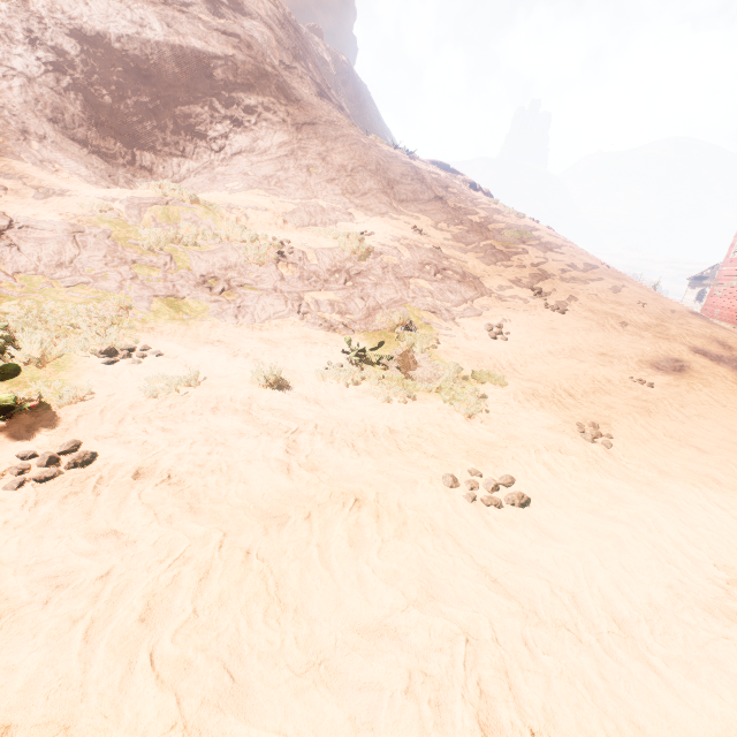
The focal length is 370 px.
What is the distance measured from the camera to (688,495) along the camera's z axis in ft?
14.7

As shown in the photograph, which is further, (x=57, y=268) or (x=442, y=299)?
(x=442, y=299)

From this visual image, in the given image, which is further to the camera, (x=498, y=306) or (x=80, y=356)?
(x=498, y=306)

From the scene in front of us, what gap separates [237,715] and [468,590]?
64.1 inches

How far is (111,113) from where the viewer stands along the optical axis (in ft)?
41.3

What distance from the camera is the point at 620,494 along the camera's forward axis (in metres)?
4.27

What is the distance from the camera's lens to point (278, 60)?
2456 centimetres

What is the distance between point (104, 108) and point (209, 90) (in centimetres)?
398

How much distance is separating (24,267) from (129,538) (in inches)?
261

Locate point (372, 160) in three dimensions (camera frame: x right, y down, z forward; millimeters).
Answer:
(167, -8615, 15273)

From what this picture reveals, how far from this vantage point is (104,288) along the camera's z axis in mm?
6871

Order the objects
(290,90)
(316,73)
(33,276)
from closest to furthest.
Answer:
(33,276) → (290,90) → (316,73)

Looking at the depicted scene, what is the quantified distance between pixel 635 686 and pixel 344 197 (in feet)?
47.2

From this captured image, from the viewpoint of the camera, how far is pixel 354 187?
14.1 metres

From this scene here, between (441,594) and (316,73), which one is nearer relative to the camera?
(441,594)

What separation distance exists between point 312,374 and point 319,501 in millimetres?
3148

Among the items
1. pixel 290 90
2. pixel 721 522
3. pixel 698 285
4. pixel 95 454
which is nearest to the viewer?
pixel 95 454

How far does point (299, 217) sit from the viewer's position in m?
12.1

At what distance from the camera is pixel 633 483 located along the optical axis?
14.9 ft

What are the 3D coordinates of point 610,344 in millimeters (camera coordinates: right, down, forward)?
(6177, -602, 9391)

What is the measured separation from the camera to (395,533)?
309cm

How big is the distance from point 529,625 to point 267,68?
20.6 metres

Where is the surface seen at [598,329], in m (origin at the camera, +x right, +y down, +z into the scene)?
(6.23, -1.05, 10.00)
